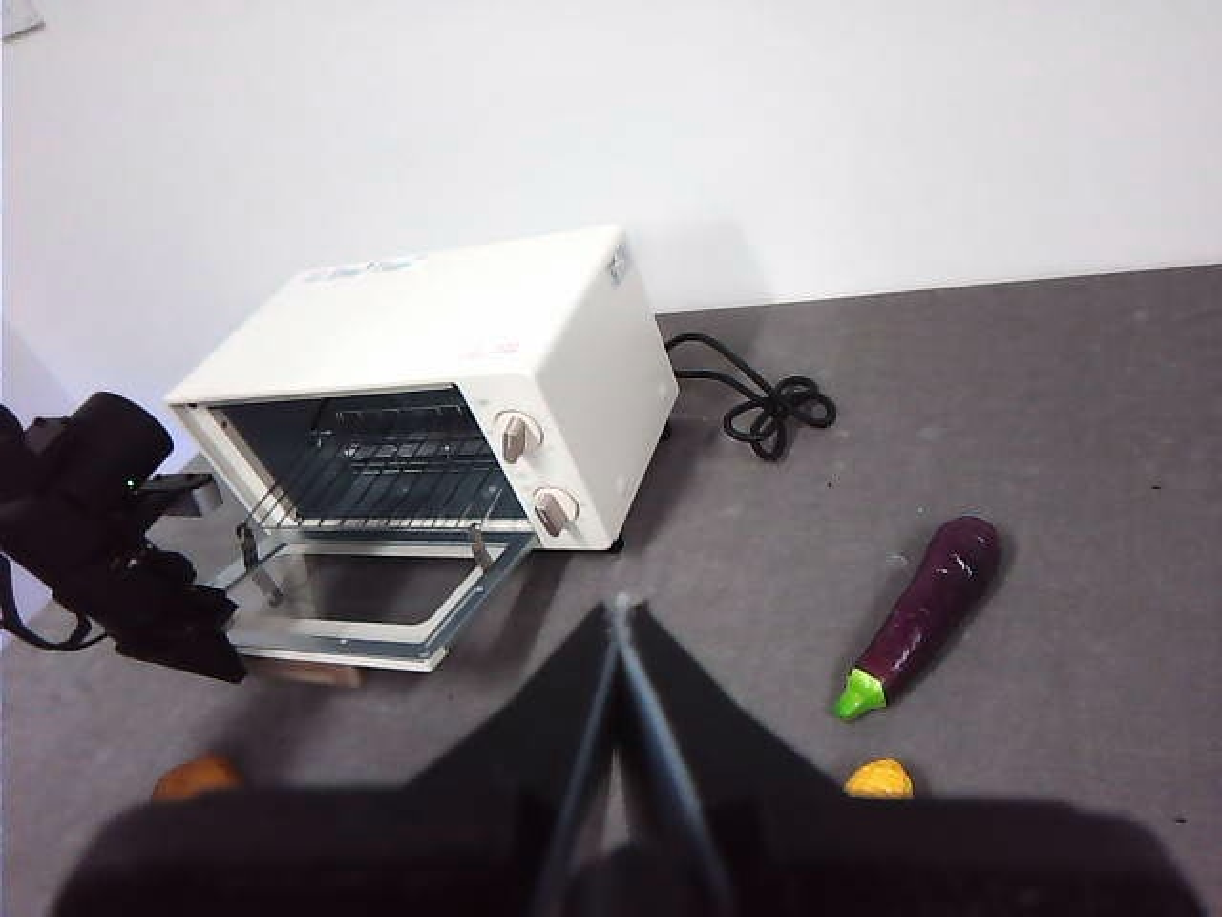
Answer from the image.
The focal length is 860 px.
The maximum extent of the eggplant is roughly 0.150m.
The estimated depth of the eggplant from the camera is 0.548m.
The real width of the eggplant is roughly 0.036m.
